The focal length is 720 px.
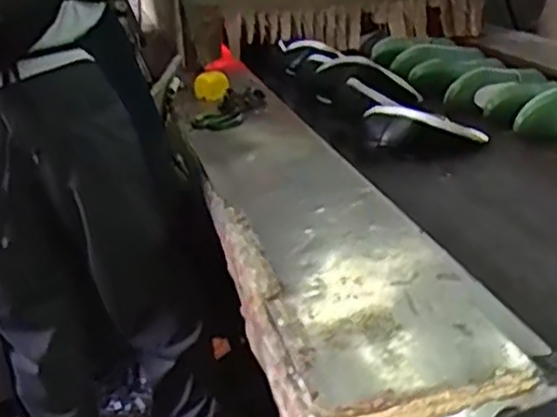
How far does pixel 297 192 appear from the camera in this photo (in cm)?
108.2

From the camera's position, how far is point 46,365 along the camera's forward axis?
1266mm

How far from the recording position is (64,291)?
48.41 inches

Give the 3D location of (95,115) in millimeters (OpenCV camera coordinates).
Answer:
(-282, -144, 1122)

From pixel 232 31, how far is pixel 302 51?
10.73 inches

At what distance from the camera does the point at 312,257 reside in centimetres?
88.4

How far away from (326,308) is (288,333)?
62 millimetres

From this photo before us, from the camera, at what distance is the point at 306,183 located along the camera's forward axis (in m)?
1.09

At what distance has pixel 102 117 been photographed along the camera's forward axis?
1.14 m

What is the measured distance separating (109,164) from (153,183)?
0.294 feet

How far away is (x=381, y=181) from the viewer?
1.23m

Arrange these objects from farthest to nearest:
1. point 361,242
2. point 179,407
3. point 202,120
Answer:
1. point 202,120
2. point 179,407
3. point 361,242

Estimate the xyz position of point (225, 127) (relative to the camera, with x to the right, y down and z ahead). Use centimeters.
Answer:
(-11.0, -16.9, 150.8)

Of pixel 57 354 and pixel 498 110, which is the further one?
pixel 498 110

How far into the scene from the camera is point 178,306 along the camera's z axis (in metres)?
1.30

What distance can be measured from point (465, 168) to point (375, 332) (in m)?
0.63

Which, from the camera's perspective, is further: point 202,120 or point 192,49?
point 192,49

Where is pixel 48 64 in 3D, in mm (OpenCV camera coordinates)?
(-344, -216, 1089)

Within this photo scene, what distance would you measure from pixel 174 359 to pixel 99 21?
0.61m

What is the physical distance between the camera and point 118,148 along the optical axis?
1.18 metres

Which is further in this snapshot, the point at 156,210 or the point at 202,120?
the point at 202,120

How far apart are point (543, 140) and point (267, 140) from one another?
1.726ft

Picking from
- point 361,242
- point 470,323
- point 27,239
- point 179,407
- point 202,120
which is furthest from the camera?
point 202,120
